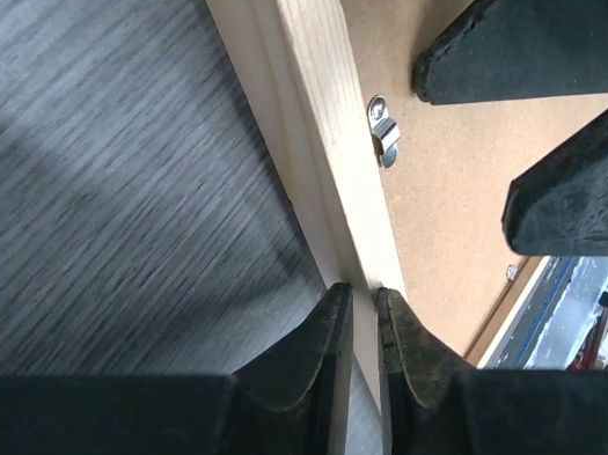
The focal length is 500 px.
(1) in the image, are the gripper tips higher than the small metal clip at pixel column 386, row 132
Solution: no
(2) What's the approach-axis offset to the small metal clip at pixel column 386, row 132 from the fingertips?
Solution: about 28 millimetres
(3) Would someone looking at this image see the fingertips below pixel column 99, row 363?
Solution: no
